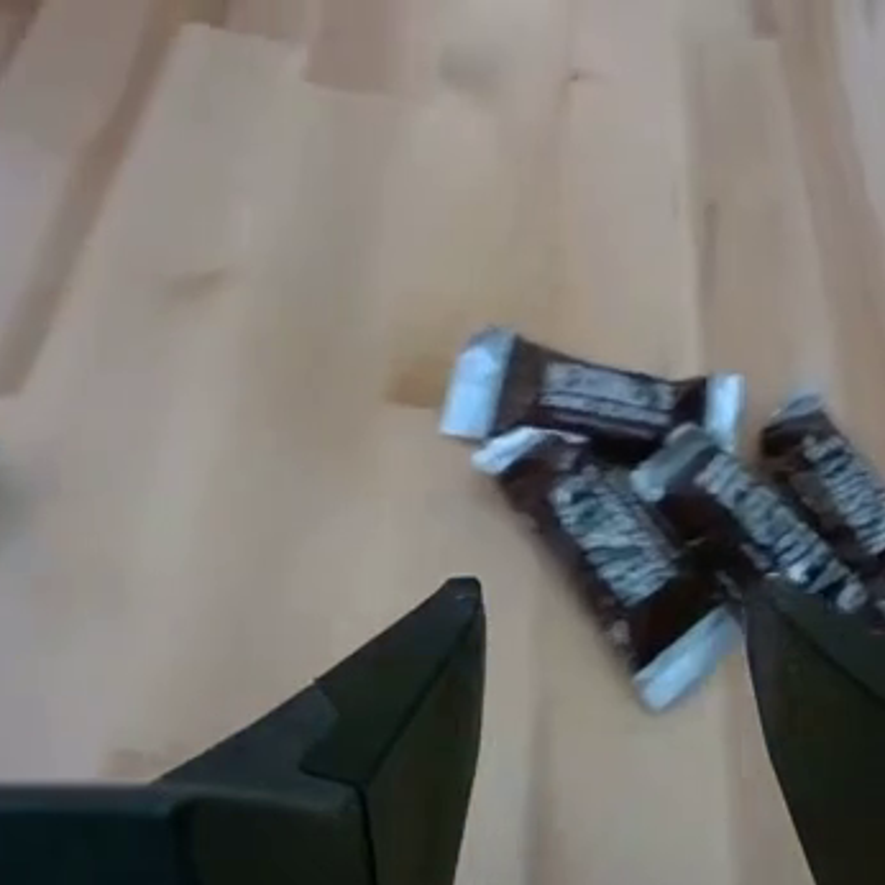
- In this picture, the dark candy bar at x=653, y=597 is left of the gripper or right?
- Right
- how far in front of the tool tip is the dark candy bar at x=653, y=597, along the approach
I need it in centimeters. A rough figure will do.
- 8 centimetres
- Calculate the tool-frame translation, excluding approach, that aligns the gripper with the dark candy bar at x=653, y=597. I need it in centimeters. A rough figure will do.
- Right by 2 centimetres; down by 4 centimetres
